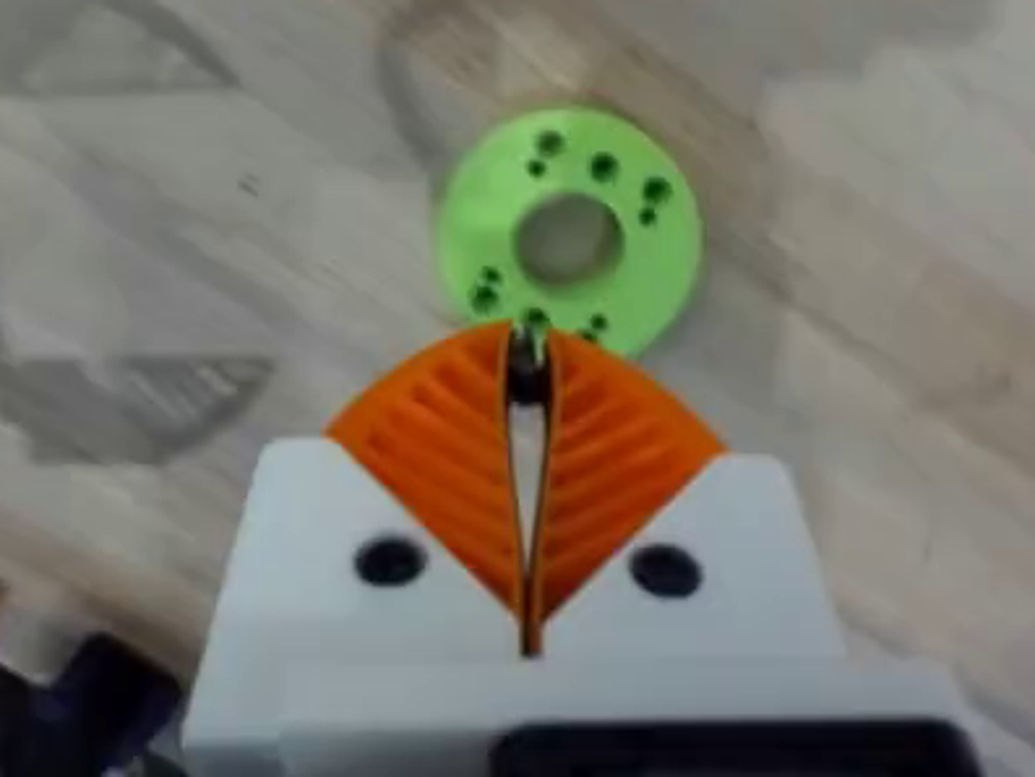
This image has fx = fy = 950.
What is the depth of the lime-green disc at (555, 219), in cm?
32.0
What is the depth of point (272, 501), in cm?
12.6
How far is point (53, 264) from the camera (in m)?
0.352
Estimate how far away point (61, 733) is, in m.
0.403
